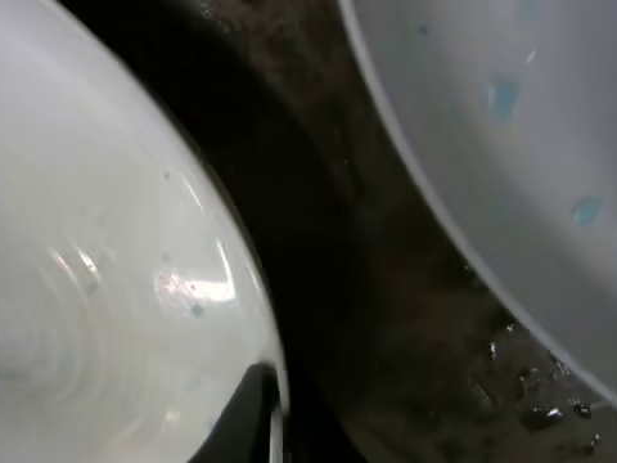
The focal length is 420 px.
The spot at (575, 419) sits 3.5 in from the camera.
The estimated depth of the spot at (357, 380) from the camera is 3.8 in.
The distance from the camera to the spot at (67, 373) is 4.3 in.
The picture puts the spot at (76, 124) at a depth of 3.2 in.
